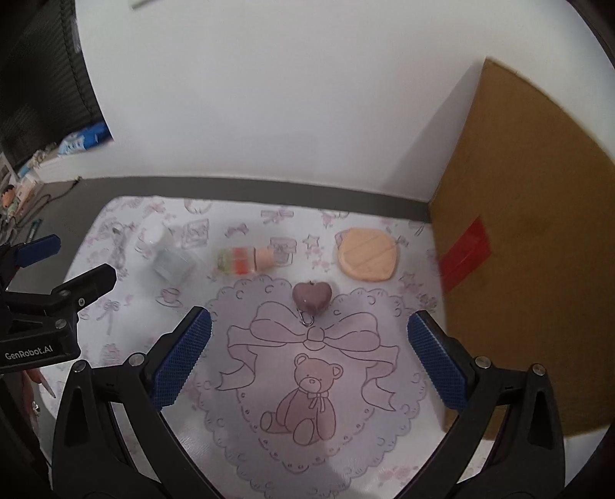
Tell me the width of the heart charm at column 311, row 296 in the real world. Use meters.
0.034 meters.
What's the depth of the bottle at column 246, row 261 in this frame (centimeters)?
22.7 centimeters.
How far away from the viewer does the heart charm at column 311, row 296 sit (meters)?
0.207 meters.
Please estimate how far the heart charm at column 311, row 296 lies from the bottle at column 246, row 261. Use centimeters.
7.3 centimeters.
